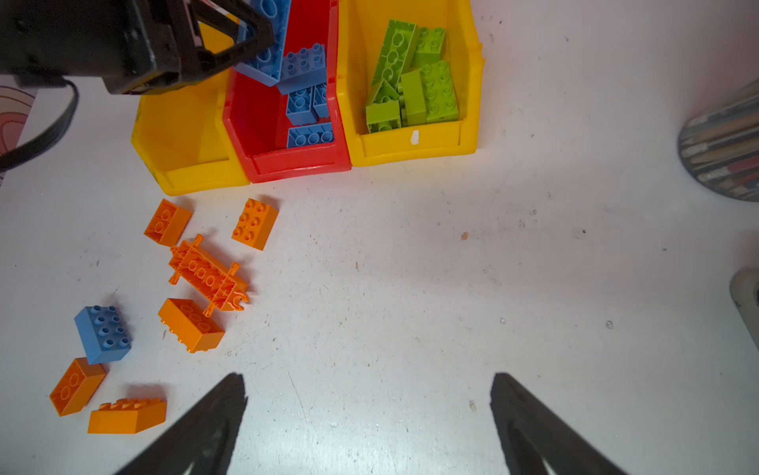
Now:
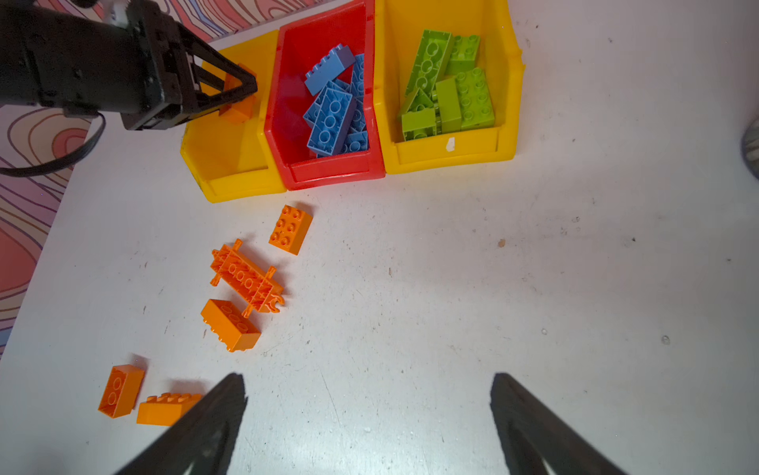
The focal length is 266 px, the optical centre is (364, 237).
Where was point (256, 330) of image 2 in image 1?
[219, 329]
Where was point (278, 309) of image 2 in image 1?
[242, 306]
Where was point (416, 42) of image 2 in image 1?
[382, 31]
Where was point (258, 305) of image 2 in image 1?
[220, 303]
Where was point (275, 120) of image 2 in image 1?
[234, 108]
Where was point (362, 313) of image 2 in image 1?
[329, 308]
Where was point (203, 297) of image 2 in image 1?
[161, 296]
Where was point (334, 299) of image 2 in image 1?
[300, 294]
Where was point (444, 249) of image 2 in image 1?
[409, 243]
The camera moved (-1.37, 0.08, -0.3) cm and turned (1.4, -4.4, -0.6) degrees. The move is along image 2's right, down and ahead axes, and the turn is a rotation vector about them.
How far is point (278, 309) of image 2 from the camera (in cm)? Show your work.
In image 1: (242, 306)
Lens distortion: small
Without the rotation = (242, 306) rotated by (-1.4, 4.4, 0.6) degrees = (265, 310)
Parallax in x = 265 - 278 = -13 px
Pixels from centre = 265 - 364 = -99 px
Depth = (focal length * move right - pixels from centre * move ahead) / parallax = (266 * (-1.37) - (-99) * (-0.3)) / (-13) = (-364.42 - 29.7) / (-13) = -394.12 / (-13) = 30.3 cm
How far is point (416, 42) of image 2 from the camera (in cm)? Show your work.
In image 1: (382, 31)
Lens distortion: small, but non-square pixels can throw off triangulation
Depth by eye: about 31.5 cm
